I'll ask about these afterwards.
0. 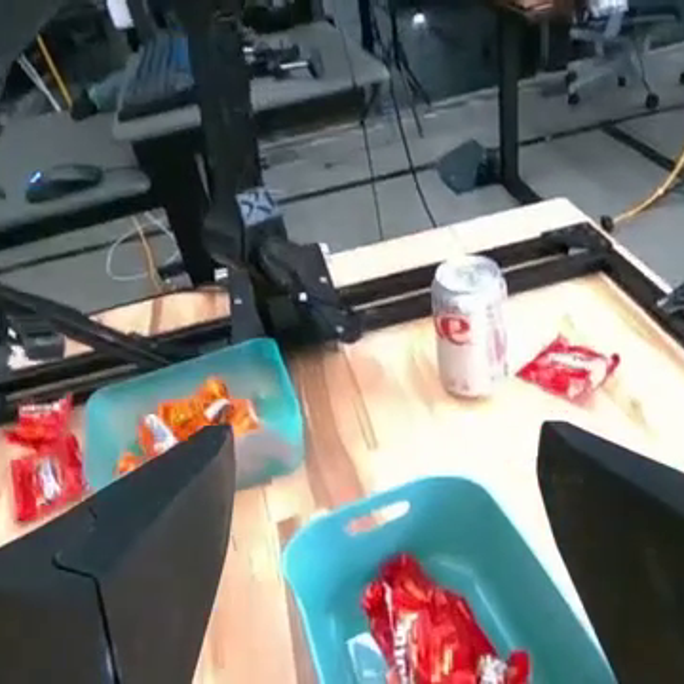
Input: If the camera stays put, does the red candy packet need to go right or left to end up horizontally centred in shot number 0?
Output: left
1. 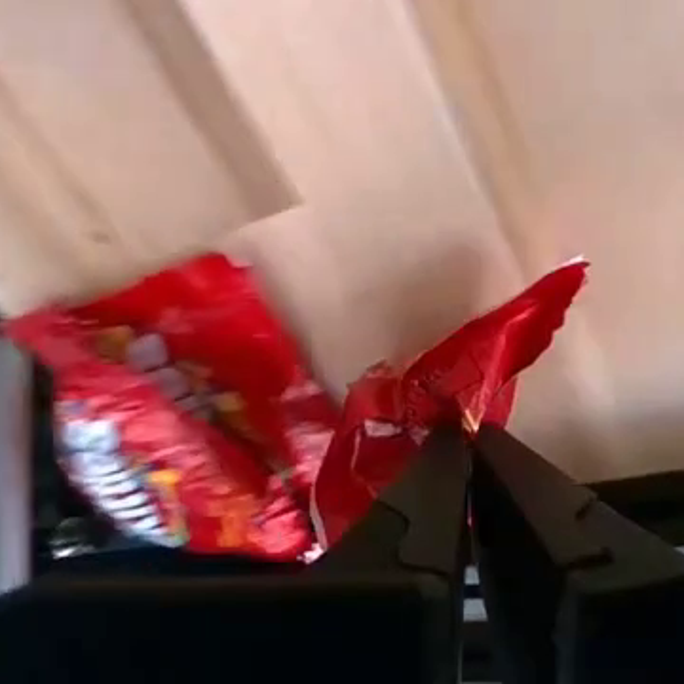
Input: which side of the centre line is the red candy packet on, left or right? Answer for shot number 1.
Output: left
